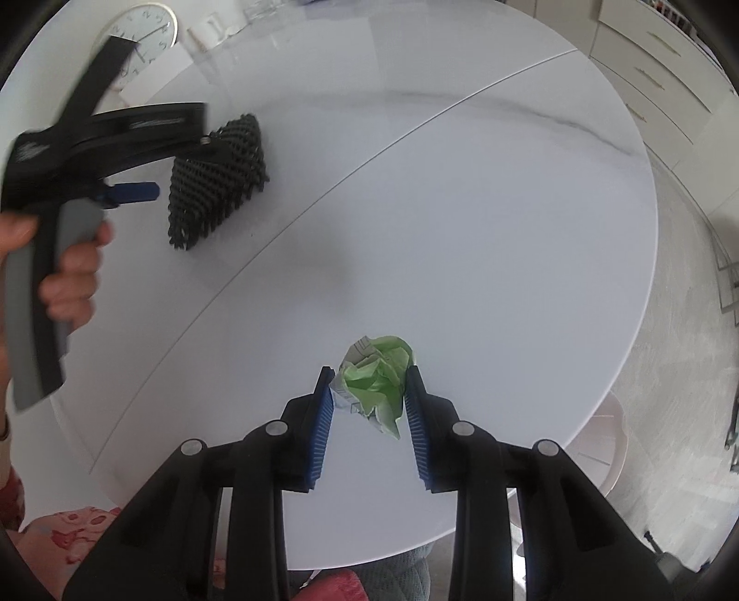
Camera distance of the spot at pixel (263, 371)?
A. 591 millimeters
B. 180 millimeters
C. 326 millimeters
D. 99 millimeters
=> B
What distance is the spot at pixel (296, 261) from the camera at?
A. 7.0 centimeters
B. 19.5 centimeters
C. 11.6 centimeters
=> B
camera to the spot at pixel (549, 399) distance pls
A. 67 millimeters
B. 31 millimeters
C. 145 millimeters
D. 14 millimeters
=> C
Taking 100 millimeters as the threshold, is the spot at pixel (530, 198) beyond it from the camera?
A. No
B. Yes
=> B
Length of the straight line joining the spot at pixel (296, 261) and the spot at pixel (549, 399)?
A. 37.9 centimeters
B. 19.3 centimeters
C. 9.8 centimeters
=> B
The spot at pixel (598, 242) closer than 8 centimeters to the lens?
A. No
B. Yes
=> A
